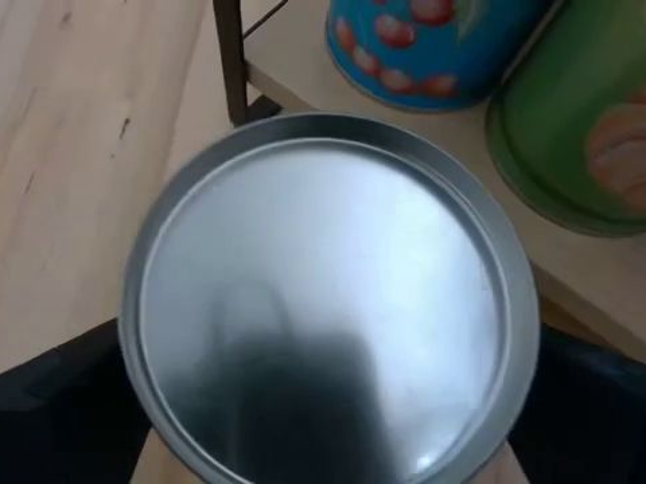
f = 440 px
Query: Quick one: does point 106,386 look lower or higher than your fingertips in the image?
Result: Lower
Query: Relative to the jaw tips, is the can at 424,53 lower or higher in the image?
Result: Higher
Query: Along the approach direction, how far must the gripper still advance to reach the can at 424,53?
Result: 39 mm
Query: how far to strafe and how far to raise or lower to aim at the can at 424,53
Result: Right 28 mm; up 65 mm
